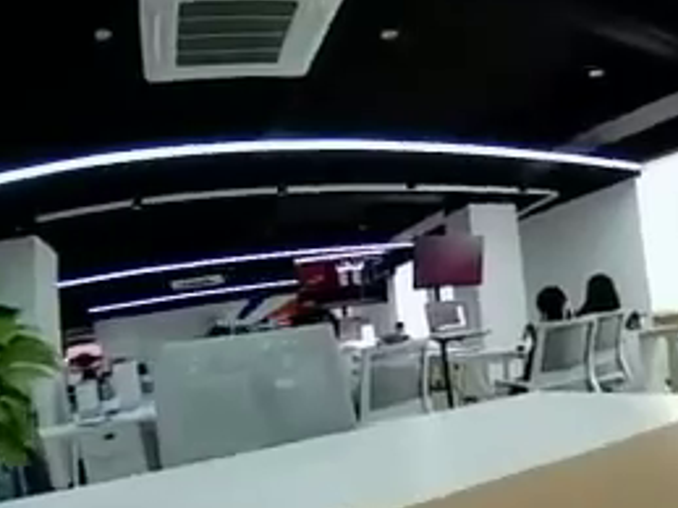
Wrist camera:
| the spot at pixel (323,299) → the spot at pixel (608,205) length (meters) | 3.3 |
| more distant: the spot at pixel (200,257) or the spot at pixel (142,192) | spot at pixel (200,257) |
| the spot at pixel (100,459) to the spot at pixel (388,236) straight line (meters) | 4.4 |
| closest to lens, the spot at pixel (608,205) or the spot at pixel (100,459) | spot at pixel (100,459) |
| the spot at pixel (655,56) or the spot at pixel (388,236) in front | spot at pixel (655,56) |
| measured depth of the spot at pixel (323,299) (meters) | 3.8 |
